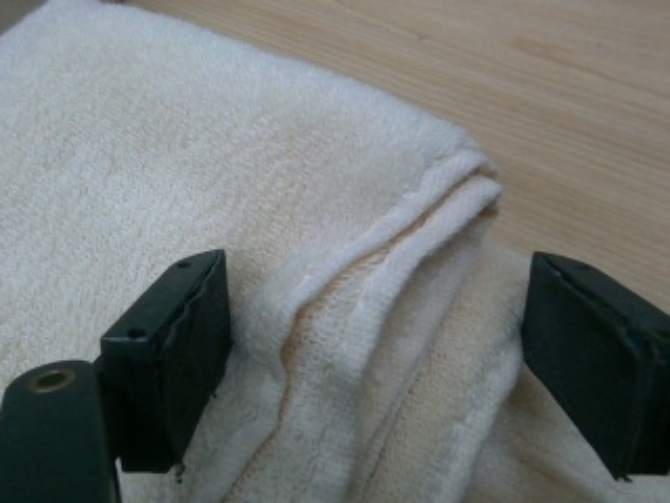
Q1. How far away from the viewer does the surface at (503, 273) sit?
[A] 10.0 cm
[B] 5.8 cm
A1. [A] 10.0 cm

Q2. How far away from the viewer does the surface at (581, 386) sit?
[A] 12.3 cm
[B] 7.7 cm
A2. [B] 7.7 cm

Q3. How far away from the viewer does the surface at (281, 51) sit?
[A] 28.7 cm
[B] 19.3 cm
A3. [B] 19.3 cm

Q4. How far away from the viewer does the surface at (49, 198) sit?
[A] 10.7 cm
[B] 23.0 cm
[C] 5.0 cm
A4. [A] 10.7 cm

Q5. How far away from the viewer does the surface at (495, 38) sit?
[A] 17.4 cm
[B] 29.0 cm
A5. [A] 17.4 cm

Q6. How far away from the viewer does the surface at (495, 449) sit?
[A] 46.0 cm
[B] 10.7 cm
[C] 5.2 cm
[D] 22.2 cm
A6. [B] 10.7 cm

